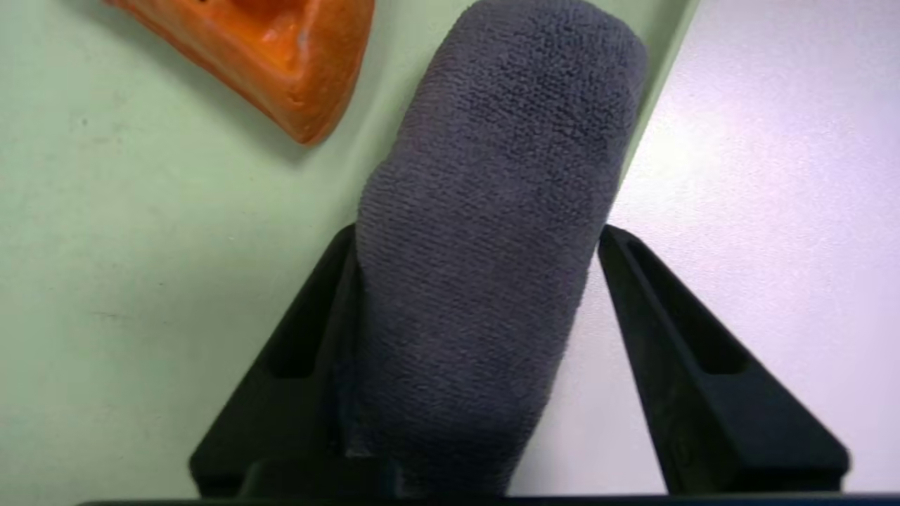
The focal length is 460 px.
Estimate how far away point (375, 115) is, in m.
0.130
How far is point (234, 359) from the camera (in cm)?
13.5
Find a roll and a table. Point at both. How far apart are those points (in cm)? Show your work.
Roll: at (484, 247), depth ≈ 10.1 cm
Table: at (773, 175), depth ≈ 13.2 cm
Gap across the image ≈ 9.0 cm
Depth gap = 13.2 − 10.1 = 3.1 cm
Straight-line distance = √(gap across the image² + depth gap²) = √(9.0² + 3.1²) = 9.5 cm
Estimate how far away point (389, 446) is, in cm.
10.5
